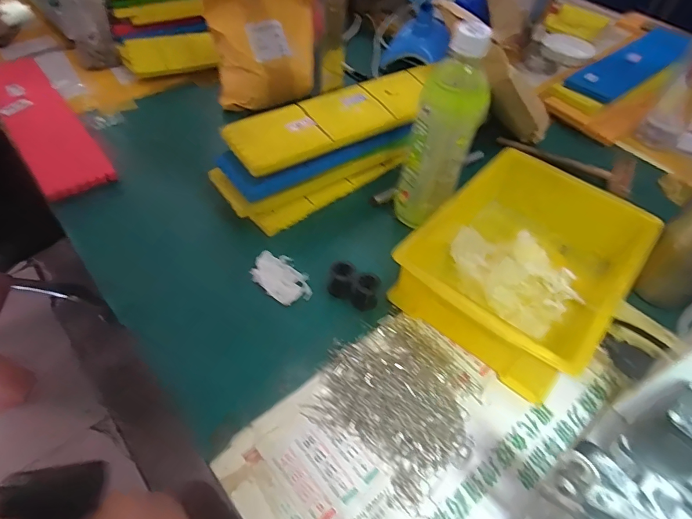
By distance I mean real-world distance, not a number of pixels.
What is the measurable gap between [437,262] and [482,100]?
16.3 centimetres

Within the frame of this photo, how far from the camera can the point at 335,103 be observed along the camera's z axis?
522mm

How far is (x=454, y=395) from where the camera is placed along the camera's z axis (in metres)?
0.390

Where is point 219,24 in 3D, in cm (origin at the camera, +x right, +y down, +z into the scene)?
(-16.6, -30.8, 56.8)

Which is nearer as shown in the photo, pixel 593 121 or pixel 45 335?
pixel 593 121

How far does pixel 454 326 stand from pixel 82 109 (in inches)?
24.16

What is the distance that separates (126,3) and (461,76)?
0.593 m

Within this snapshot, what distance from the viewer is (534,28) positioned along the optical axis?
2.620ft

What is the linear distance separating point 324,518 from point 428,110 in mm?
363

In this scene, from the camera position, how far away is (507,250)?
487 mm

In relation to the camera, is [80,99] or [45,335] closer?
[80,99]

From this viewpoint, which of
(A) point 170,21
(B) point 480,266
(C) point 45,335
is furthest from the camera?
(C) point 45,335

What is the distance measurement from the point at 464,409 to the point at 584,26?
0.923 m

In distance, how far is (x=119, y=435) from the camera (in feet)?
3.375

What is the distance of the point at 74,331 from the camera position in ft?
3.867

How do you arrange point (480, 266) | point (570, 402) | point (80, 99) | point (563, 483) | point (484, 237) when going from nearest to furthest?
point (563, 483) → point (570, 402) → point (480, 266) → point (484, 237) → point (80, 99)

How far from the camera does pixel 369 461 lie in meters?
0.350

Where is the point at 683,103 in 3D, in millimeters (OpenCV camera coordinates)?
(484, -224, 642)

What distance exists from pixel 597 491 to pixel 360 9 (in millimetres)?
884

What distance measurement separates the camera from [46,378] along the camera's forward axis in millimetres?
1140

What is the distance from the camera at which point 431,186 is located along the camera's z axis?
0.463 meters

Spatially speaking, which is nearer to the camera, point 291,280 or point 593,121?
point 291,280

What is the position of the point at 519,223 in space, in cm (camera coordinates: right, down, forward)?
(20.3, -4.2, 51.7)
